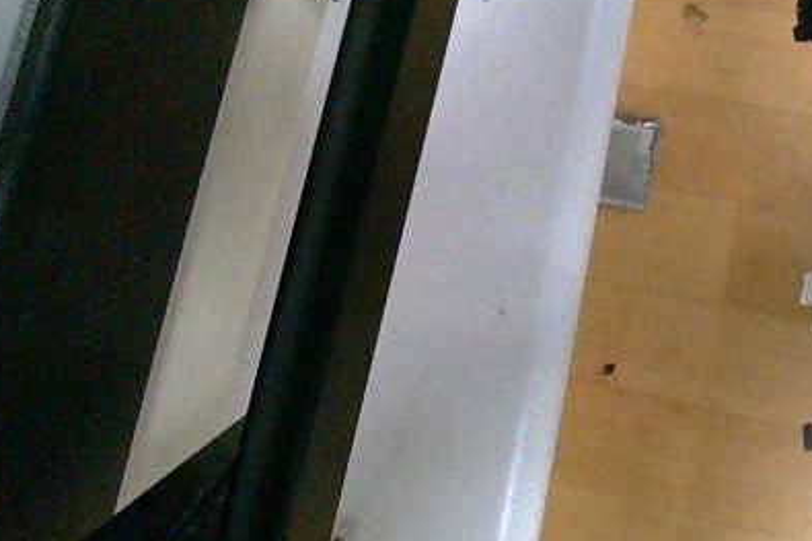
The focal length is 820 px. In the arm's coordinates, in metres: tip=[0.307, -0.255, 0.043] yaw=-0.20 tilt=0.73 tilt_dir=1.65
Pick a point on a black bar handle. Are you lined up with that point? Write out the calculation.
Black bar handle: pixel (334, 358)
Going straight down, the gripper lands at: (706, 395)
Gap right in the picture ≈ -0.022 m
Gap up in the picture ≈ 0.006 m
Picture right, in the arm's axes = (cos(yaw), sin(yaw)) = (cos(-0.20), sin(-0.20)) = (0.980, -0.199)
Picture up, in the arm's axes = (-sin(yaw), cos(yaw)) = (0.199, 0.980)
Move = gap right × picture right + gap up × picture up = -0.022 × (0.980, -0.199) + 0.006 × (0.199, 0.980) = (-0.020, 0.010) m
Target = tip + move = (0.307, -0.255) + (-0.020, 0.010) = (0.287, -0.245) m
Length of the move = √((-0.020)² + 0.010²) = 0.022 m
Lined up (within 0.02 m)? 0.022 ≥ 0.02, so no
